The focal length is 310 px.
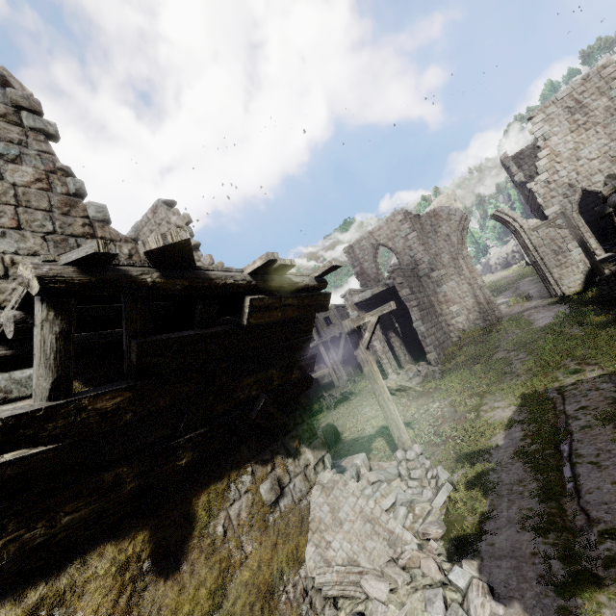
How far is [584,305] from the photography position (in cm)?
1561

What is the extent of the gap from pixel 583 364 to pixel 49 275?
44.1 feet

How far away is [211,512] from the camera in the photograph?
4762 mm

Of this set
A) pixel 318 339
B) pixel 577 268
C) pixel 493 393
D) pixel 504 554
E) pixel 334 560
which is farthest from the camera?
pixel 318 339

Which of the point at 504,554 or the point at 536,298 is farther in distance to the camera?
the point at 536,298

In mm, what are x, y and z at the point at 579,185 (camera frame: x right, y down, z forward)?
(16056, -7247, 18188)

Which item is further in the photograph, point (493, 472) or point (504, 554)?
point (493, 472)

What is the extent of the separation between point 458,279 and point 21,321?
23.7 metres

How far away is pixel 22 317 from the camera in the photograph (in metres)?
3.13

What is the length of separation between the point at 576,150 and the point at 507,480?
68.3ft

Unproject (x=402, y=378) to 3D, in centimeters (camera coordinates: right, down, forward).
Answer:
(551, 411, 1789)

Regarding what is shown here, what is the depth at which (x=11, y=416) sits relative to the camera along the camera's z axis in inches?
105

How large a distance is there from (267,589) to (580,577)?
4.52 meters

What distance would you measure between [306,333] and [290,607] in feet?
15.4

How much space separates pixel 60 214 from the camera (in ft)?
16.5

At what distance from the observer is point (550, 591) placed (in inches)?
166

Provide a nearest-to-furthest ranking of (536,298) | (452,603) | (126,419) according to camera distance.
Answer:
(126,419)
(452,603)
(536,298)

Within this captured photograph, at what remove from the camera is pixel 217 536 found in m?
4.67

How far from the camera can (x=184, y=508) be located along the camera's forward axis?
450cm

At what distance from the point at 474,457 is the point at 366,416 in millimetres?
8568

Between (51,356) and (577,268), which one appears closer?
(51,356)

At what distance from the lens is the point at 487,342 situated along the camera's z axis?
1742cm

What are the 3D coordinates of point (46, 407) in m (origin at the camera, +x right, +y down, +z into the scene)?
(-2.44, 0.93, 2.88)
